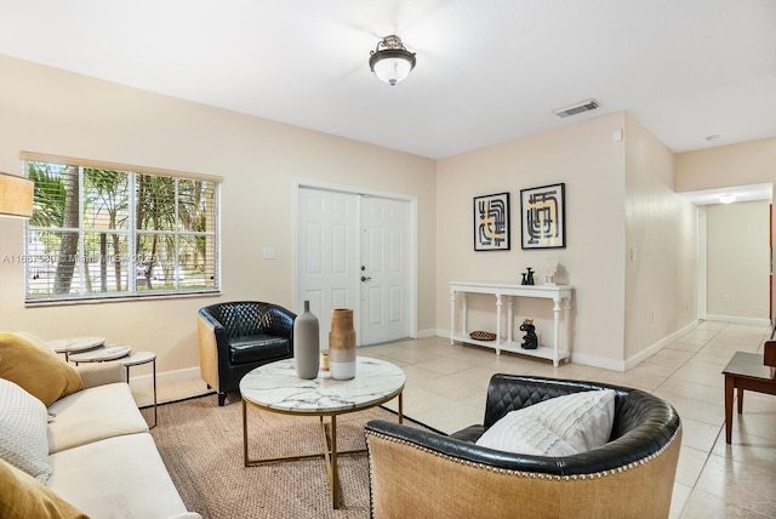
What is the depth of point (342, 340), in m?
2.057
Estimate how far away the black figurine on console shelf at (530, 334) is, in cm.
439.1
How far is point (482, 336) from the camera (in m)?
4.844
